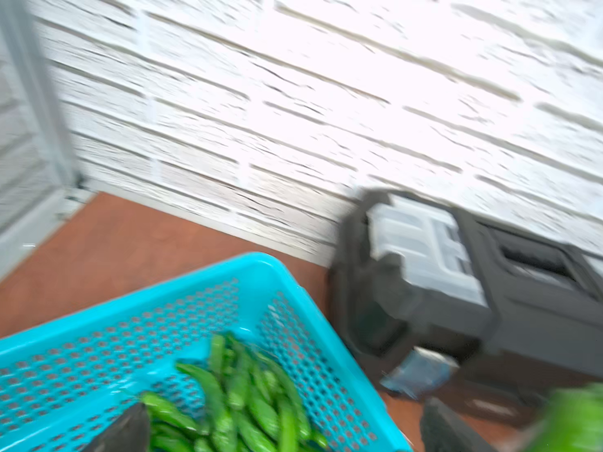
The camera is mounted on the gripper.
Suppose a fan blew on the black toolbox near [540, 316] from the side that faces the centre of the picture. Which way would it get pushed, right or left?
right
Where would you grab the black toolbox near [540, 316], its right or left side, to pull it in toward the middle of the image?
left
